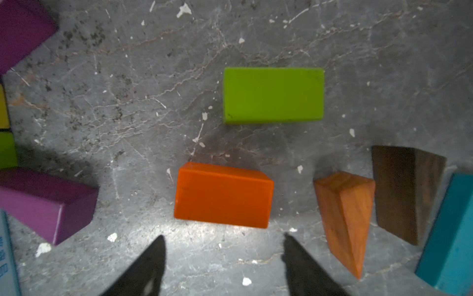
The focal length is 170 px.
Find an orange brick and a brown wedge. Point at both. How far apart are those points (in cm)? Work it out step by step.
Orange brick: at (222, 195), depth ≈ 10.1 cm
Brown wedge: at (404, 192), depth ≈ 11.7 cm
Offset across the image ≈ 12.9 cm
Depth offset = 11.7 - 10.1 = 1.6 cm
Total distance = √(offset across the image² + depth offset²) = √(12.9² + 1.6²) = 13.0 cm
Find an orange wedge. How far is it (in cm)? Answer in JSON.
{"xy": [345, 217], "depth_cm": 10.9}
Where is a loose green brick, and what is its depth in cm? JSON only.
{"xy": [273, 95], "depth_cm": 9.9}
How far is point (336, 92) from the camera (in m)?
0.131
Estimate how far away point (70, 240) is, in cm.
12.5
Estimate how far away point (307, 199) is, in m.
0.135
